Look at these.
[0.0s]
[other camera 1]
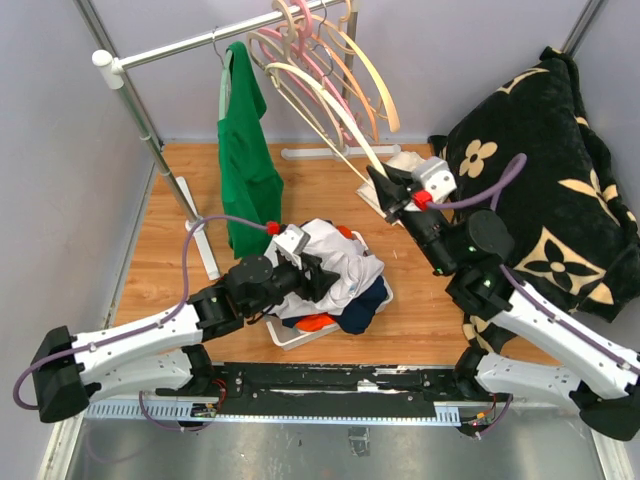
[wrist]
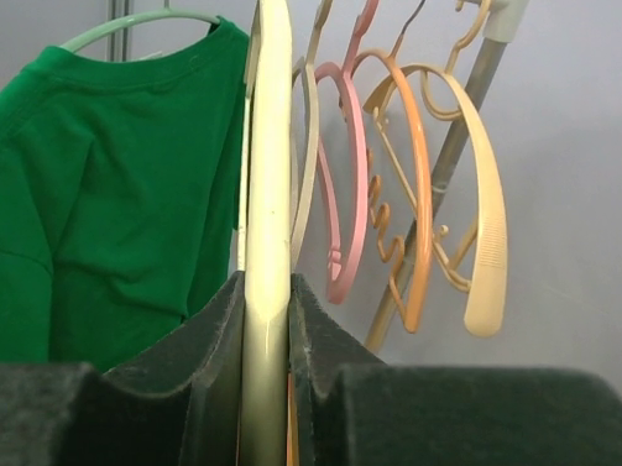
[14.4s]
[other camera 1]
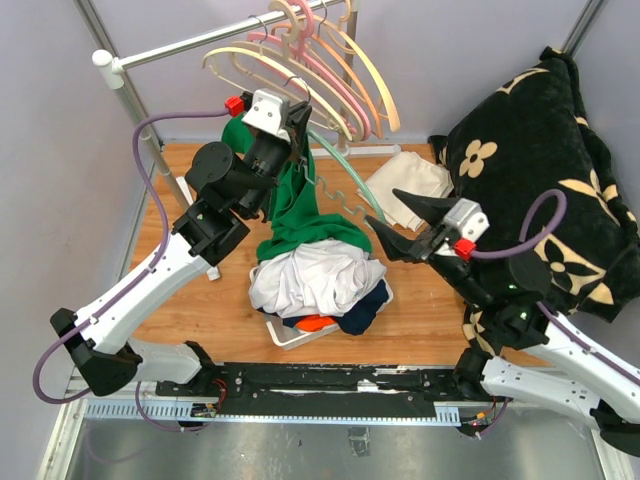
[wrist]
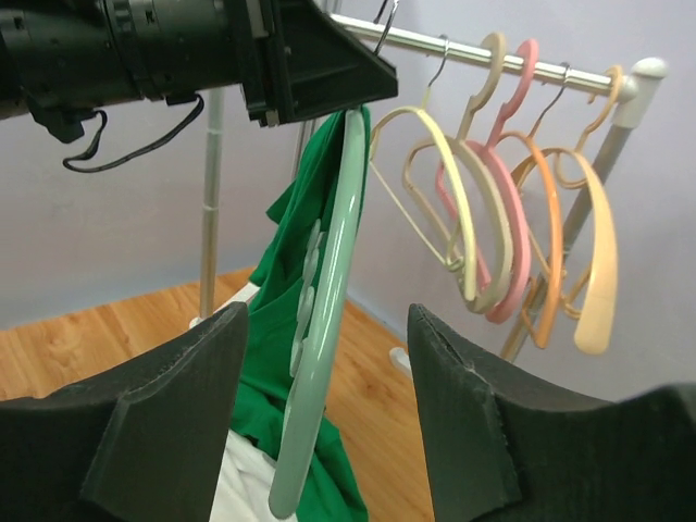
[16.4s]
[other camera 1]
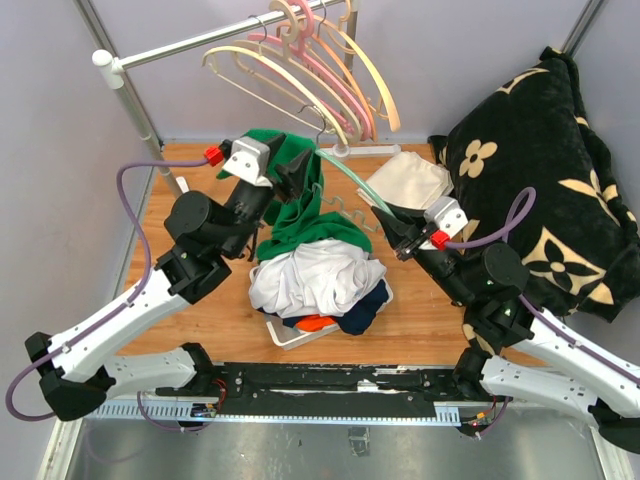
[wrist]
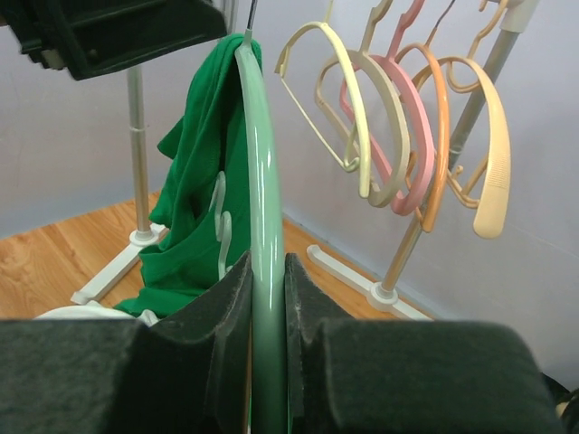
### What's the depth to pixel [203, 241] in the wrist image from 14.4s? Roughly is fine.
26 inches.

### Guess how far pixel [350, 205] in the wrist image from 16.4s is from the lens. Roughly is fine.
31 inches.

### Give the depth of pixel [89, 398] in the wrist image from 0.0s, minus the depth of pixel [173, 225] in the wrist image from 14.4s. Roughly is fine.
-33 inches.

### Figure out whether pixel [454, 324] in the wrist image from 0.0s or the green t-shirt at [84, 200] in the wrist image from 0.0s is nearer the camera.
The green t-shirt at [84, 200] in the wrist image from 0.0s.

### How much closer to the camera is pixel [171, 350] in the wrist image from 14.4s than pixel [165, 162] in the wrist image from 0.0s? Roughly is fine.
14 inches.

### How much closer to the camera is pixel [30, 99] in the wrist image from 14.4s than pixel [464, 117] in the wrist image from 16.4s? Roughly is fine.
10 inches.

